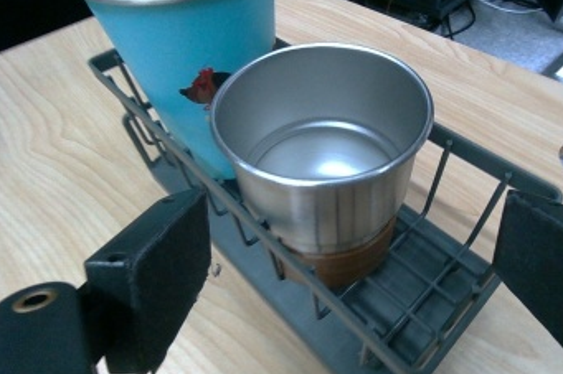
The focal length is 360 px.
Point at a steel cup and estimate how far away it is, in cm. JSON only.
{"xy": [326, 150], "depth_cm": 16.4}
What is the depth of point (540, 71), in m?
1.342
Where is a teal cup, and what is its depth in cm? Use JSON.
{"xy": [190, 51], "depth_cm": 14.0}
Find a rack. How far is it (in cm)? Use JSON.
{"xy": [397, 299], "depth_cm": 17.7}
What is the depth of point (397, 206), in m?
0.139
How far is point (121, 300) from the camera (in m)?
0.062
